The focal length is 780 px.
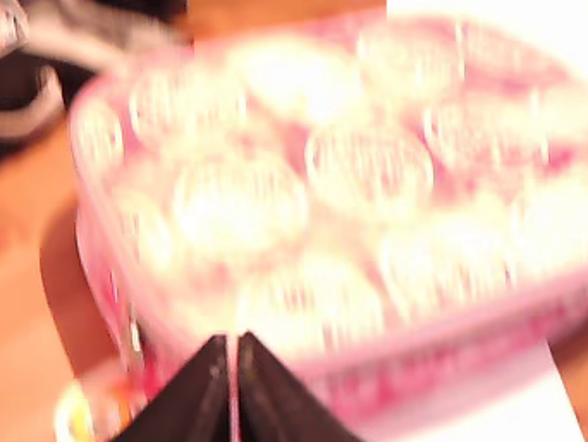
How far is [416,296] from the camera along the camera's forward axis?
29.1 centimetres

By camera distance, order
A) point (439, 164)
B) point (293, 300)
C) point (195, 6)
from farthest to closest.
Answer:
point (195, 6), point (439, 164), point (293, 300)

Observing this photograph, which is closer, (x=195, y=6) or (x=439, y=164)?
(x=439, y=164)

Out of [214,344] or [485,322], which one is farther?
[485,322]

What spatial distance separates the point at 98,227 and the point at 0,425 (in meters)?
0.106

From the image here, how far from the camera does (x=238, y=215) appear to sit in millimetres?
306

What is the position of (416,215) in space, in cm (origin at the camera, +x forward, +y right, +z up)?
(32.1, 4.9, 0.2)

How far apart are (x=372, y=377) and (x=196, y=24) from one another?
1.174 ft

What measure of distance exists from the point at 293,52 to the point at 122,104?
0.097 m

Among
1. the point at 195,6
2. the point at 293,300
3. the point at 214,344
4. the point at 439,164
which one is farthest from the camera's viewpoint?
the point at 195,6

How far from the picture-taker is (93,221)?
1.031 ft

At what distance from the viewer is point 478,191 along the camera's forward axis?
0.337 metres

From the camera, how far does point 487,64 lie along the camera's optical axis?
0.411 m

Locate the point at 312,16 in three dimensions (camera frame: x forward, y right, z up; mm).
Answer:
(609, 14, 161)

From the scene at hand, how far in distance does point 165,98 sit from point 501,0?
0.400 m

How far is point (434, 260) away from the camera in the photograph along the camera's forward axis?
0.305 m

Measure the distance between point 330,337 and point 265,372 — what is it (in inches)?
6.33

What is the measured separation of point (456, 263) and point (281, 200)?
7.1cm

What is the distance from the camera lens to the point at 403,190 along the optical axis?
1.085 ft

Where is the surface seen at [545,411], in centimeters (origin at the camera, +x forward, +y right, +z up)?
(38.1, 11.5, -8.8)

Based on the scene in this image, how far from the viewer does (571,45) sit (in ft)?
2.038

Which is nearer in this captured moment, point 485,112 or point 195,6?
point 485,112

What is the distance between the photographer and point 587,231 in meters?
0.329
